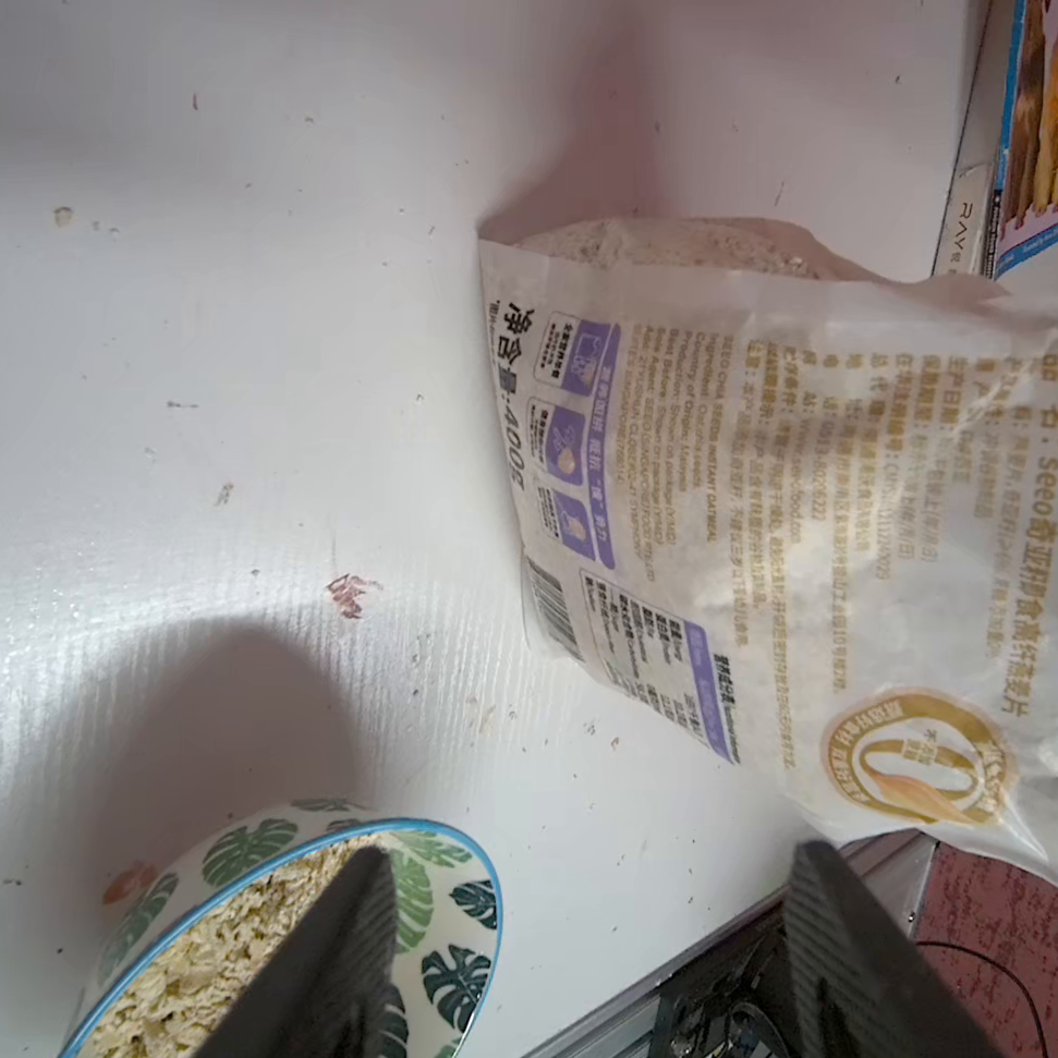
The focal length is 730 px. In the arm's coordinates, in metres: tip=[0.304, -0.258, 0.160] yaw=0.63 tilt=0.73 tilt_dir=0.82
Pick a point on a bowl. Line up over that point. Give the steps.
Bowl: at (444, 960)
Where the gripper would land: (234, 519)
Error right in the image ≈ 0.029 m
Error up in the image ≈ -0.139 m
Image right, in the arm's axes = (cos(yaw), sin(yaw)) = (cos(0.63), sin(0.63)) = (0.808, 0.589)
Image up, in the arm's axes = (-sin(yaw), cos(yaw)) = (-0.589, 0.808)
Move = error right × image right + error up × image up = 0.029 × (0.808, 0.589) + (-0.139) × (-0.589, 0.808) = (0.105, -0.095) m
New position = tip + move = (0.304, -0.258) + (0.105, -0.095) = (0.409, -0.353) m
Distance to move = √(0.105² + (-0.095)²) = 0.142 m
Lined up to begin with (within 0.02 m)? 0.142 ≥ 0.02, so no
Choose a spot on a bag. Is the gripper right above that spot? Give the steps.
Bag: at (858, 491)
Where the gripper would land: (234, 519)
Error right in the image ≈ 0.087 m
Error up in the image ≈ 0.023 m
Image right, in the arm's axes = (cos(yaw), sin(yaw)) = (cos(0.63), sin(0.63)) = (0.808, 0.589)
Image up, in the arm's axes = (-sin(yaw), cos(yaw)) = (-0.589, 0.808)
Move = error right × image right + error up × image up = 0.087 × (0.808, 0.589) + 0.023 × (-0.589, 0.808) = (0.057, 0.070) m
New position = tip + move = (0.304, -0.258) + (0.057, 0.070) = (0.361, -0.188) m
Distance to move = √(0.057² + 0.070²) = 0.090 m
Lined up (within 0.02 m)? 0.090 ≥ 0.02, so no
